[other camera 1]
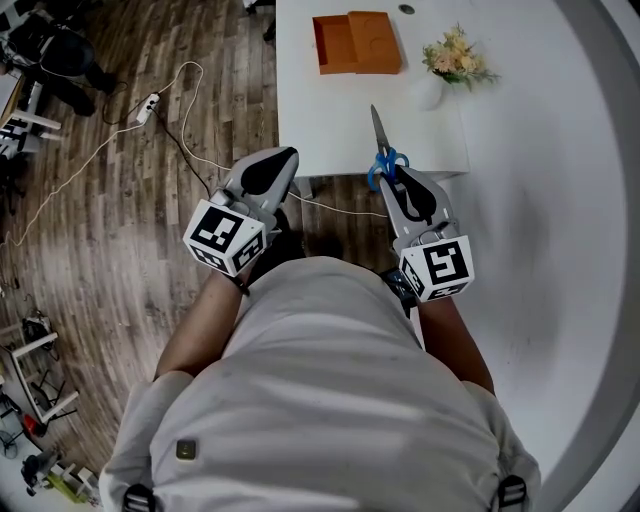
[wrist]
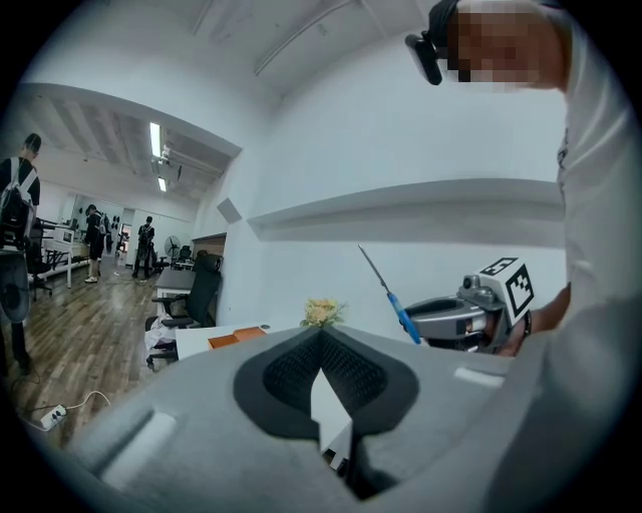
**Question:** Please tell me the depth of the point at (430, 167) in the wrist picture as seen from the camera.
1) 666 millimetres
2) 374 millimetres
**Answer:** 2

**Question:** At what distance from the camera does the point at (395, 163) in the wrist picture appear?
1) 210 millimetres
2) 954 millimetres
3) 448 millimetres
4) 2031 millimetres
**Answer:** 3

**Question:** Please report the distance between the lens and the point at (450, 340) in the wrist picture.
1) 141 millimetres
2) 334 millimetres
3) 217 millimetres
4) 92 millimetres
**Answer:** 1

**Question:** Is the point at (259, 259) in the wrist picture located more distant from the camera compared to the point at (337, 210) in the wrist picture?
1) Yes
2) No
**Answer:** 1

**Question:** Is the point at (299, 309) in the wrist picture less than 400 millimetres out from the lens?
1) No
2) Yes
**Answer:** 1

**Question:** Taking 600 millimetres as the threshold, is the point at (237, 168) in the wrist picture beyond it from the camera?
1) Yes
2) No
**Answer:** 1

